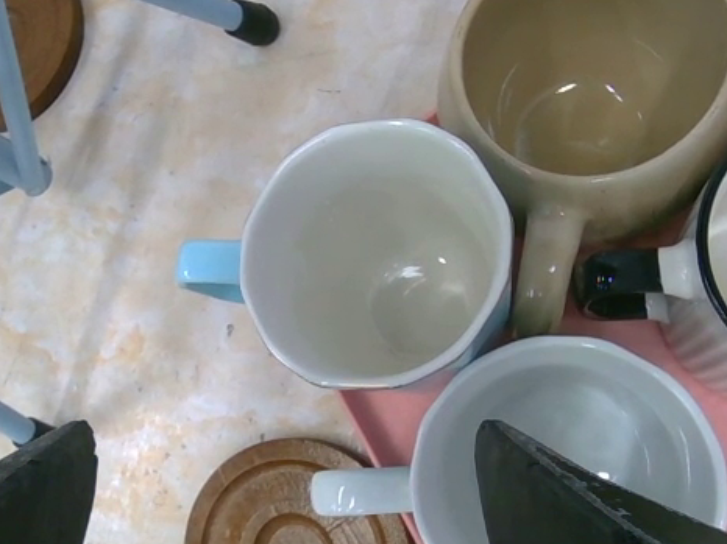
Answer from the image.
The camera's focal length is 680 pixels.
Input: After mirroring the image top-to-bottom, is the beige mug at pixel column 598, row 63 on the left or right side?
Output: right
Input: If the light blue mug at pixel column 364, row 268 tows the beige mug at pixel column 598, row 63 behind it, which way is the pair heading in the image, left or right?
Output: left
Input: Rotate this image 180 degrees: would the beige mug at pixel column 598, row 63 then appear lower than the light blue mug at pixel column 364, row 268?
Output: yes
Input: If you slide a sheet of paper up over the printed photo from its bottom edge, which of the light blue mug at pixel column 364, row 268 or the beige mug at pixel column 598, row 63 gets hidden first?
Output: the light blue mug
